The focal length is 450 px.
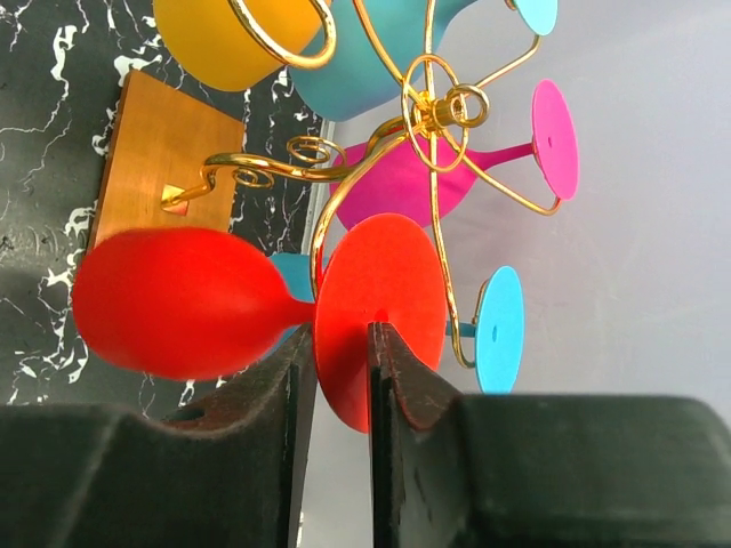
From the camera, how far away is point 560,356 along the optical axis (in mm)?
370

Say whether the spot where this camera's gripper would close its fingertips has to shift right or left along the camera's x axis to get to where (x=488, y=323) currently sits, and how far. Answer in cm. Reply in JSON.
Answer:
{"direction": "right", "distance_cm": 7.2}

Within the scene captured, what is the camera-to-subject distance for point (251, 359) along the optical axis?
8.12 inches

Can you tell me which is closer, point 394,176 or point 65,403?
point 394,176

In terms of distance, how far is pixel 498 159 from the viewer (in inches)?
11.93

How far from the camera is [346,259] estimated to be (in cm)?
13.8

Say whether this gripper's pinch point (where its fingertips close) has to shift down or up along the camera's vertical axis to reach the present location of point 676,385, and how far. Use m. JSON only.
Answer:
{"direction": "down", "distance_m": 0.058}

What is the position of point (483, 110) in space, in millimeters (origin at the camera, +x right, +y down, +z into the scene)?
(54, -77, 206)

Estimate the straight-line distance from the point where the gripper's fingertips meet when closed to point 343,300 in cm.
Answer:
1.6

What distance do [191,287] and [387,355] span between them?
0.118m

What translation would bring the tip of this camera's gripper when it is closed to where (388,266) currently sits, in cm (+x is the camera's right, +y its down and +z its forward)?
(1.6, -2.1, 0.3)

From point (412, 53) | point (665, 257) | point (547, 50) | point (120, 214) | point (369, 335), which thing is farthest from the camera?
point (547, 50)

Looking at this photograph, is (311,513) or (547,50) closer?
(547,50)

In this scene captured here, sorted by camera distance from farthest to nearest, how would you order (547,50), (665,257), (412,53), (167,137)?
(547,50) → (167,137) → (665,257) → (412,53)

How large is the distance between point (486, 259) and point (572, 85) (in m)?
0.183

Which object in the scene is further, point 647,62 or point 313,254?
point 647,62

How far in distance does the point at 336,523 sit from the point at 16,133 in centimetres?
48.4

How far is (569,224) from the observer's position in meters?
0.389

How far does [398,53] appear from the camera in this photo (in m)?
0.291

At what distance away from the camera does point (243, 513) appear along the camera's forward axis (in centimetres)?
5.8

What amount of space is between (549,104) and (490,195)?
0.586 feet

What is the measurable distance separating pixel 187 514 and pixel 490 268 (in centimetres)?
41.7

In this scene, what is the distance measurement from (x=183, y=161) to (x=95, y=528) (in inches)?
17.75

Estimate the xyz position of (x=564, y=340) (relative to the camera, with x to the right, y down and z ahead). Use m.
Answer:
(0.164, 0.052, 0.370)

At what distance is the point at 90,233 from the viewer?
1.271 ft

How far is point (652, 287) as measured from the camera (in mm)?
335

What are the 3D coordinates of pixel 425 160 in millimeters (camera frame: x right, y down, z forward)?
(28, -56, 212)
